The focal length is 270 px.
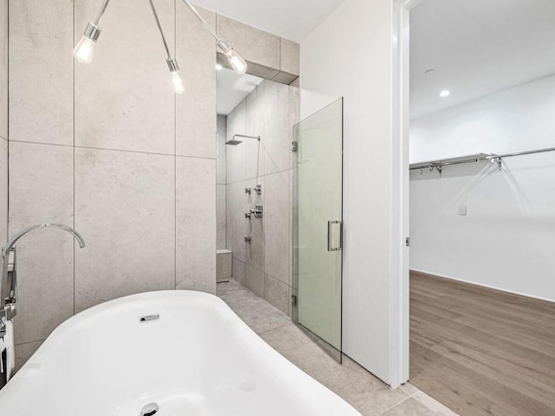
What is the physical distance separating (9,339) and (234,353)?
84 cm

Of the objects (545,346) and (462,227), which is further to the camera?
(462,227)

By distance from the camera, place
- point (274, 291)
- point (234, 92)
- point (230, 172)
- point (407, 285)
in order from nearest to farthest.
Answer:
point (407, 285) → point (274, 291) → point (234, 92) → point (230, 172)

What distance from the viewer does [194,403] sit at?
4.75 ft

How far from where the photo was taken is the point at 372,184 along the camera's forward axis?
1821 mm

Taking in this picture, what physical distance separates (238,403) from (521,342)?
8.04ft

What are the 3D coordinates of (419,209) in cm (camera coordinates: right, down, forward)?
(242, 3, 454)

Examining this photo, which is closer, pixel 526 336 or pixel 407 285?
pixel 407 285

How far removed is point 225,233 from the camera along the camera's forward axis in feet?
15.3

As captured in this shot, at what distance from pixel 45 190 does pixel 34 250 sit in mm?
355

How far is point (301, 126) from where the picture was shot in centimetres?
251

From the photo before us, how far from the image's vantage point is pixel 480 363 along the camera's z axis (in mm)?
1896

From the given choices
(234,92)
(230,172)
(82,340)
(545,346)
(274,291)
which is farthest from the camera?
(230,172)

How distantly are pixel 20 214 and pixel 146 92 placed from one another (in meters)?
1.05

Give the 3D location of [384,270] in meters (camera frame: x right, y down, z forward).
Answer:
(0.69, 0.40, 1.73)

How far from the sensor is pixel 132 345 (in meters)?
1.51

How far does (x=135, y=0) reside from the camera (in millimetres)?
1895

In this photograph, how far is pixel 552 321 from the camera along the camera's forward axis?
8.32 ft

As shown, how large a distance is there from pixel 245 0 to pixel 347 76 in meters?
0.96

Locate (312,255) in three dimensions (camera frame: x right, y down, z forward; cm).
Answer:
(31, 42, 238)

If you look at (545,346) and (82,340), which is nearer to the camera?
(82,340)

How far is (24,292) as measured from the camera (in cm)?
164

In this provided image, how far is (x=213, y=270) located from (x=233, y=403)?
3.61ft
